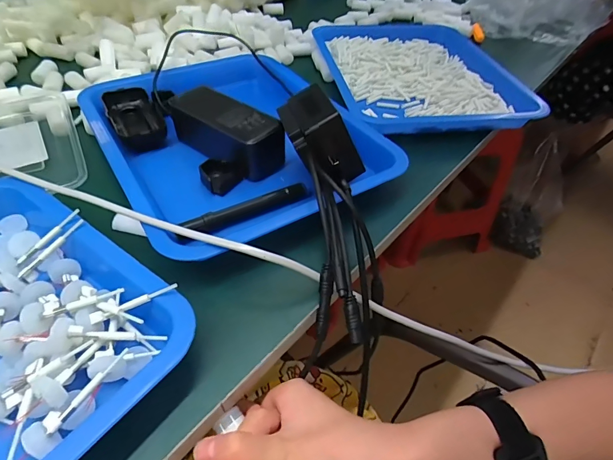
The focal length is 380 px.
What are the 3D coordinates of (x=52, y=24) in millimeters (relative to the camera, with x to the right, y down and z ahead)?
(-402, -324, 599)

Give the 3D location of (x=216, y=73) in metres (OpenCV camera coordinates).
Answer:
(-0.127, -0.218, 0.531)

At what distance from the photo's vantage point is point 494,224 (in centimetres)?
134.9

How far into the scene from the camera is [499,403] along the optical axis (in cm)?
25.3

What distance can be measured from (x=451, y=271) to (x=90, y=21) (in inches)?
43.55

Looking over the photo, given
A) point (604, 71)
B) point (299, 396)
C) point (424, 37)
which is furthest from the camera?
point (604, 71)

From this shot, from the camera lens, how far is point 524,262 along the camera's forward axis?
1.383 metres

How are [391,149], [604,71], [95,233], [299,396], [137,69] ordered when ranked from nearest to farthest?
[299,396] < [95,233] < [391,149] < [137,69] < [604,71]

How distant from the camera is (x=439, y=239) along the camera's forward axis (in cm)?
131.3

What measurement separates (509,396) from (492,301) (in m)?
0.998

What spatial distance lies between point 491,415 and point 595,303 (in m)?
1.408

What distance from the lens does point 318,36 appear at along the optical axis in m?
0.618

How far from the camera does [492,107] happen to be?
510mm

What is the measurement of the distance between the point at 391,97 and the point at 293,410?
0.431 m

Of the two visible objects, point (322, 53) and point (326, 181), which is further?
point (322, 53)

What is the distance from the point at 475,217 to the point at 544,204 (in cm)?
24.0

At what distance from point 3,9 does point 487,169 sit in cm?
134.3

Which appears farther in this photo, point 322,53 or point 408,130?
point 322,53

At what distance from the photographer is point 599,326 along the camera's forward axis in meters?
1.343

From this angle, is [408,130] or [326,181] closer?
[326,181]

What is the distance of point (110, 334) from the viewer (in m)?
0.248

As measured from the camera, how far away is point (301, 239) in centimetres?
36.6

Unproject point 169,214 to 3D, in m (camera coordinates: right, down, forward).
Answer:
(-0.127, -0.015, 0.353)
